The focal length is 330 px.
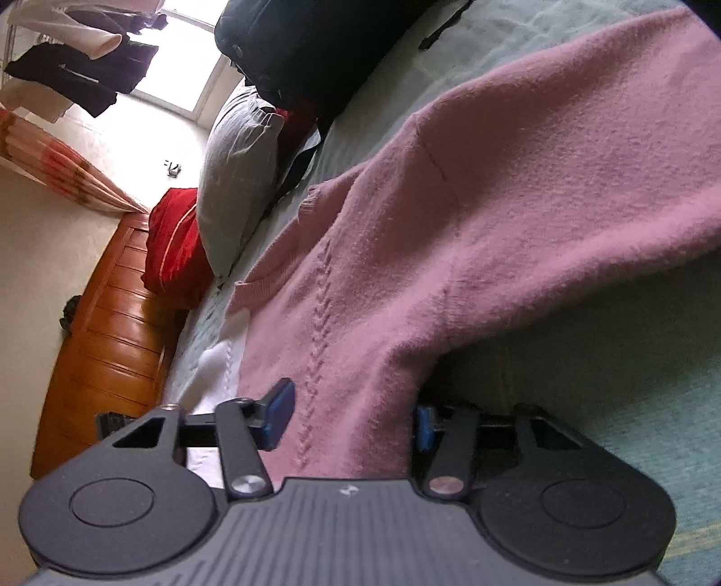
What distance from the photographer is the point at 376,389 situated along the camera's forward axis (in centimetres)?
12.5

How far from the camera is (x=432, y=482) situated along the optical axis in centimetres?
5.9

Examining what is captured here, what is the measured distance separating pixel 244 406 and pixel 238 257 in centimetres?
69.5

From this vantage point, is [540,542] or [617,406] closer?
[540,542]

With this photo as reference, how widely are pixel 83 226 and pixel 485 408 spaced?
2.017 m

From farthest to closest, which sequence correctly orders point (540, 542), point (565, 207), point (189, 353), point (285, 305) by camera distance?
point (189, 353) > point (285, 305) > point (565, 207) > point (540, 542)

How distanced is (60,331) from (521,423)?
1.711m

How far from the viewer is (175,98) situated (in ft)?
6.672

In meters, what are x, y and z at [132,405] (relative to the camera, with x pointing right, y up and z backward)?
(-0.918, -0.402, -1.168)

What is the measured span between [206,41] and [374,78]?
2.309m

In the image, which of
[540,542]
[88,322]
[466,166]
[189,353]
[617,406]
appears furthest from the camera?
[88,322]

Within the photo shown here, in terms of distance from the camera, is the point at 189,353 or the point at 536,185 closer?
the point at 536,185

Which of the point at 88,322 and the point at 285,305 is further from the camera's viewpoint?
the point at 88,322

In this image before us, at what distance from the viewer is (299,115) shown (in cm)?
55.1

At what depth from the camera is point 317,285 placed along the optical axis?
0.240m

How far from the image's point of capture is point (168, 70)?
181.6 cm

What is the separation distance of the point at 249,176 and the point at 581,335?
63.8 centimetres

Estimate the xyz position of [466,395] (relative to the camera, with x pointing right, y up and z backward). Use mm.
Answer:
(45, -33, -121)

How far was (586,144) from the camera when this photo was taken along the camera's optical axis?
0.092 meters

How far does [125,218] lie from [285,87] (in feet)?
5.372

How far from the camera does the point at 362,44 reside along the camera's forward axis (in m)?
0.360

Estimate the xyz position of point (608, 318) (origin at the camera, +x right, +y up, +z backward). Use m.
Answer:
(0.082, -0.002, -0.082)

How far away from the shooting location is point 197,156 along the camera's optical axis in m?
2.094
